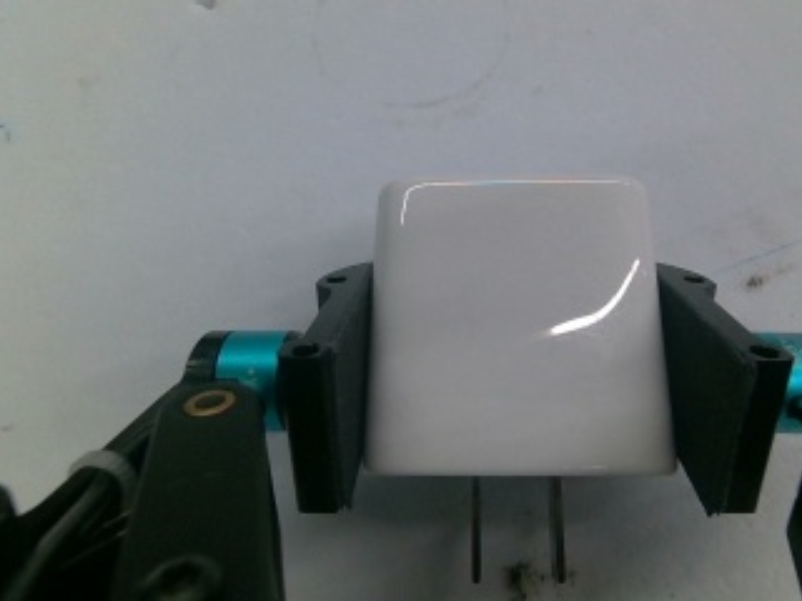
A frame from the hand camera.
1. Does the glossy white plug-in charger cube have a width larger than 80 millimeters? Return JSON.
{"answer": false}
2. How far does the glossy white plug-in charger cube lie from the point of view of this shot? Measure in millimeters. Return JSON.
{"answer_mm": 74}
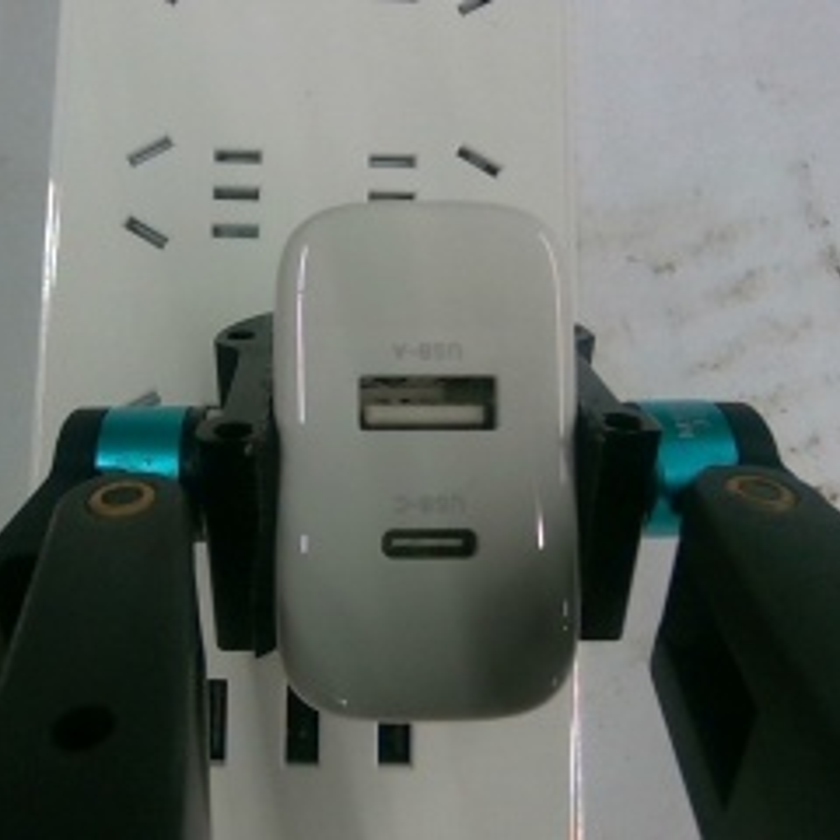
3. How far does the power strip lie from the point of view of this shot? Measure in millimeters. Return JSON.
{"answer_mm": 125}
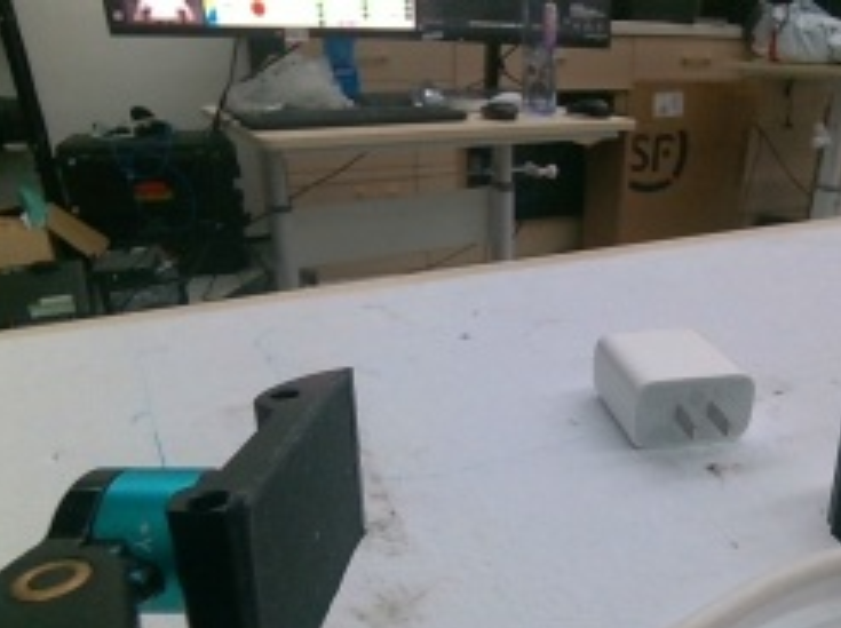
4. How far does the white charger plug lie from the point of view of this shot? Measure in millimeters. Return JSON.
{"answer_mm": 265}
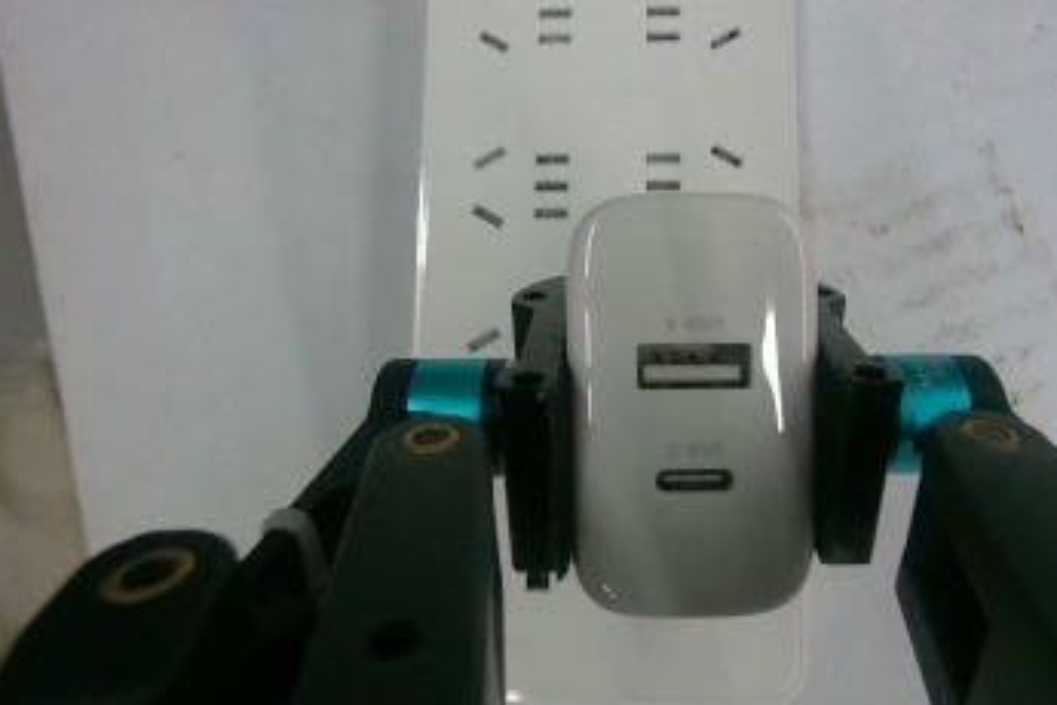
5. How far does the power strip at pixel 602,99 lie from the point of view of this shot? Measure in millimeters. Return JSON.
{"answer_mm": 153}
